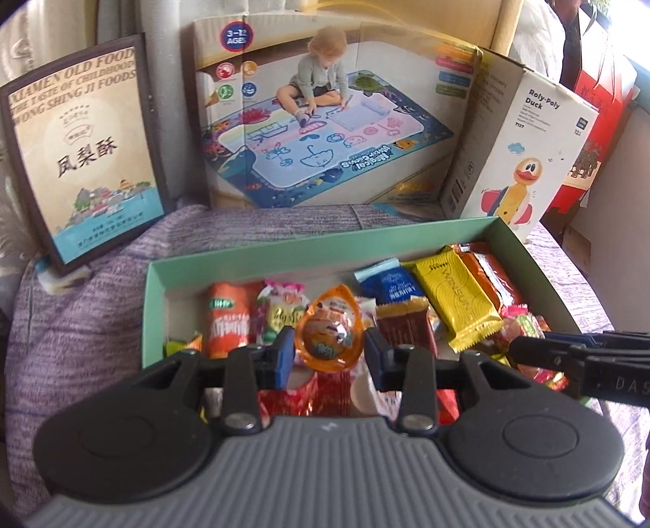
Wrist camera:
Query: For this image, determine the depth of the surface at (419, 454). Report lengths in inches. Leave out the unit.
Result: 1.9
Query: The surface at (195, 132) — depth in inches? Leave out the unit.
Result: 11.2
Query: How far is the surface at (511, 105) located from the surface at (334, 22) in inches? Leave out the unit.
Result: 7.7
